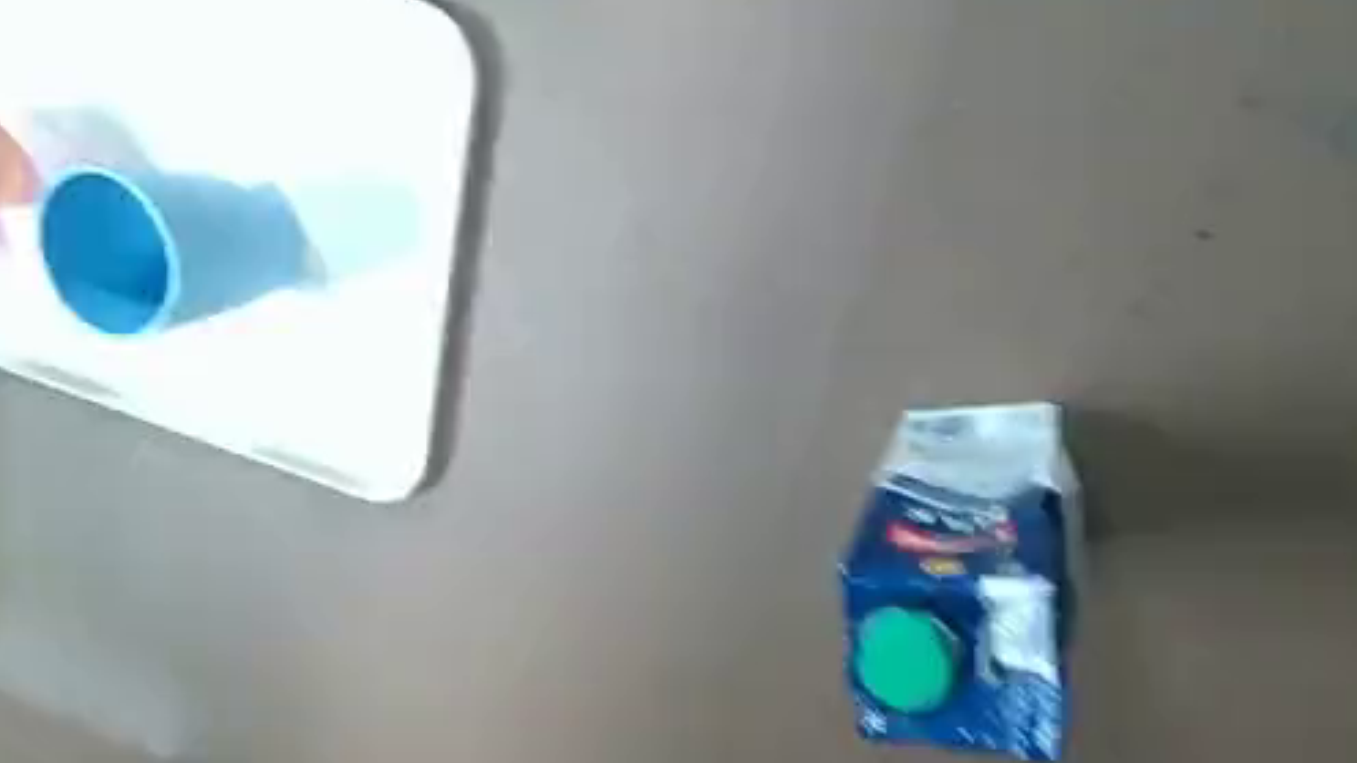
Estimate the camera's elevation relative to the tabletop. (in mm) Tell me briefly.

It's 504 millimetres up.

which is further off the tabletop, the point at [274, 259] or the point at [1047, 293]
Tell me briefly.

It's the point at [274, 259].

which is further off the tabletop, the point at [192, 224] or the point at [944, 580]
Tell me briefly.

It's the point at [944, 580].

